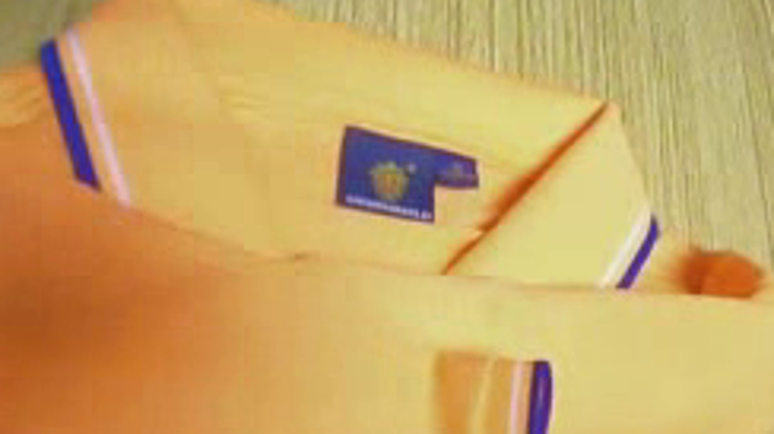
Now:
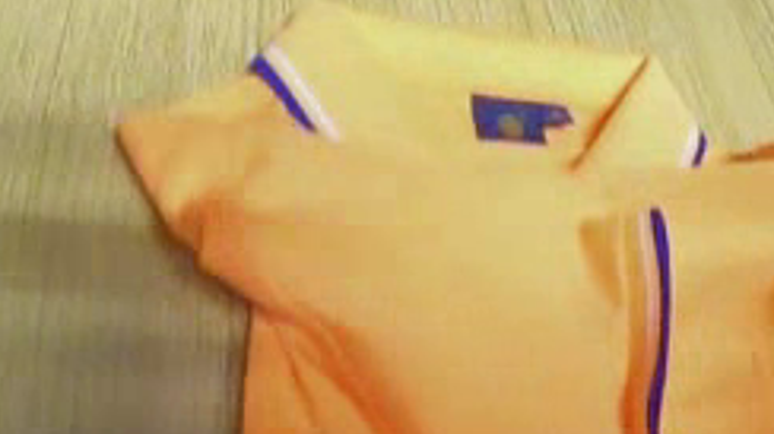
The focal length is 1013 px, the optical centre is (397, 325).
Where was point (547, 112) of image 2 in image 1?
[447, 165]
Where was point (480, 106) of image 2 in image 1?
[355, 147]
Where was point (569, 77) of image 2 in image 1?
[491, 120]
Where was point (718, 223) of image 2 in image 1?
[633, 376]
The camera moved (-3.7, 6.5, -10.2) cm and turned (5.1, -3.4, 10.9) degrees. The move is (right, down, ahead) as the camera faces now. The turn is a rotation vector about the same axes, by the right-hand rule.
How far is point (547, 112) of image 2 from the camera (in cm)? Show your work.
Match in image 1: (447, 165)
Lens distortion: too large to triangulate
Depth ~ 36.7 cm
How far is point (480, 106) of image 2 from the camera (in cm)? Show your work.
Match in image 1: (355, 147)
Lens distortion: too large to triangulate
Depth ~ 36.2 cm
